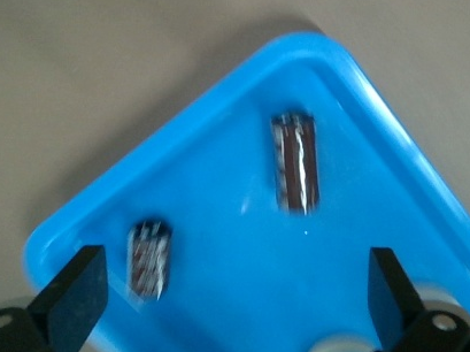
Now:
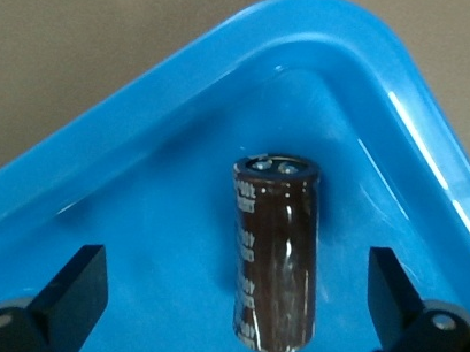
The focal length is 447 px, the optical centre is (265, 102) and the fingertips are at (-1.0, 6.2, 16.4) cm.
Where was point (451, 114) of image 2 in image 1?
[381, 87]
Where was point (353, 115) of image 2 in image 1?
[331, 90]
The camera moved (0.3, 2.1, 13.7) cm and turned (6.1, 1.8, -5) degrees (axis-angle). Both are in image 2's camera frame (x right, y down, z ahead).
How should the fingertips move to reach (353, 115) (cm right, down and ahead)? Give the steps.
In image 1: (331, 90)
Lens distortion: small
Without the rotation = (331, 90) rotated by (-6.1, -1.8, 5) degrees = (316, 143)
Disparity in x = 316 - 353 = -37 px
Pixels from centre = 316 - 265 = 51 px
Depth = (focal length * move right - pixels from centre * move ahead) / disparity = (447 * 0.3 - 51 * 13.7) / (-37) = (134.1 - 698.7) / (-37) = -564.6 / (-37) = 15.3 cm
Right of the camera = (x - centre x) * depth / focal length = (353 - 265) * 15.3 / 447 = 3.0 cm
Down from the camera = (y - centre y) * depth / focal length = (115 - 102) * 15.3 / 447 = 0.4 cm
From the fingertips = (right, down, depth) - fingertips = (3.0, 0.4, 15.3) - (-1.0, 6.2, 16.4) = (4.0, -5.8, -1.1) cm
Would the fingertips close on that exact spot? no
